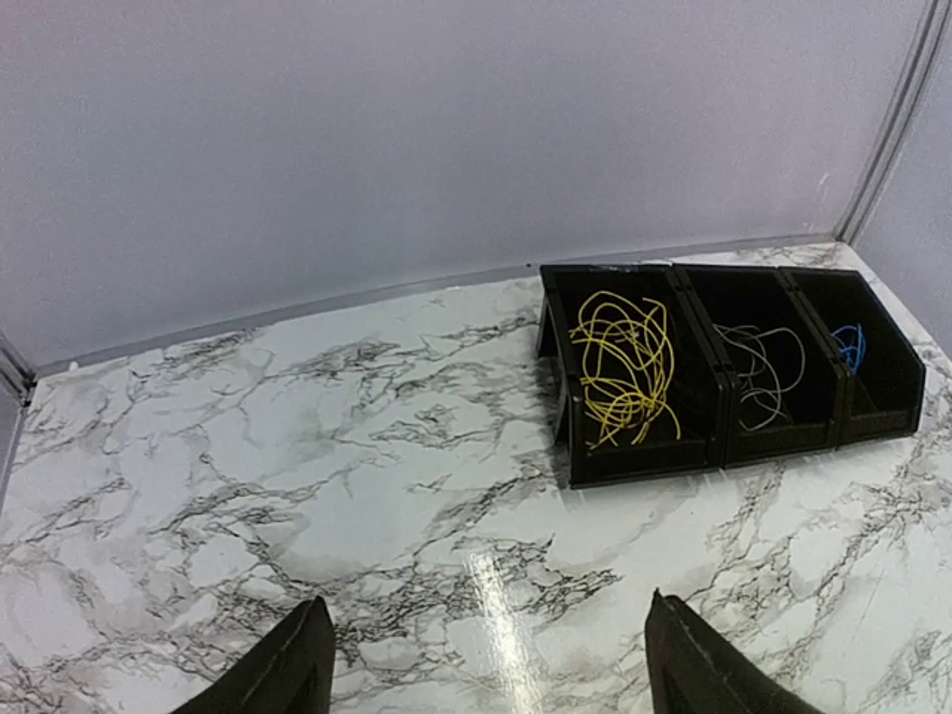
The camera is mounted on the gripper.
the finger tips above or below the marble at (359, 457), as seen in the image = below
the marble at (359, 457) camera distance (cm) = 38.3
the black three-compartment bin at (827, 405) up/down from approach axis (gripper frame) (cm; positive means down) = 8.9
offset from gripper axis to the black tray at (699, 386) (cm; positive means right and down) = [16.4, 7.8]
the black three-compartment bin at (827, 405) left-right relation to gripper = right
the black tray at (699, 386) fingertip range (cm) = 31.9
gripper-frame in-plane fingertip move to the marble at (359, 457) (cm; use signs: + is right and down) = [-10.1, 13.7]
